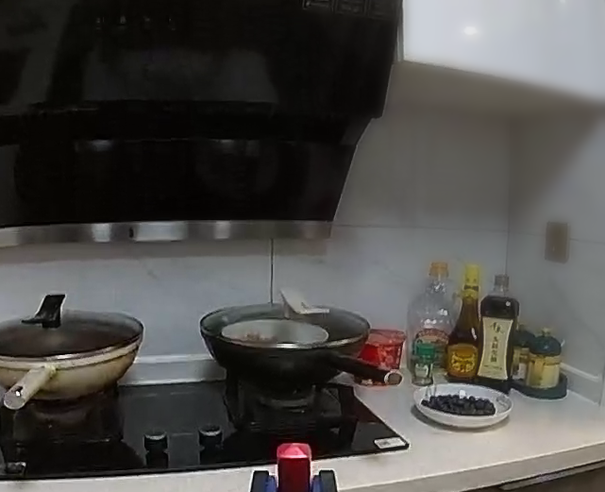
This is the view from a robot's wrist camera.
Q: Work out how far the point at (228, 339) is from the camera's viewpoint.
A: 101.5 centimetres
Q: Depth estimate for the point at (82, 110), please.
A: 92.8 centimetres
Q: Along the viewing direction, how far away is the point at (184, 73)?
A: 92.9 centimetres
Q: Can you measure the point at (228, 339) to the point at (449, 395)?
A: 48.0 centimetres
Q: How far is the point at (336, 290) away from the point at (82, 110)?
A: 75.0 centimetres
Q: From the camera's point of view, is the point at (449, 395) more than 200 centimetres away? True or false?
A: false
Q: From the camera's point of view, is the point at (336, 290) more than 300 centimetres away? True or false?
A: false
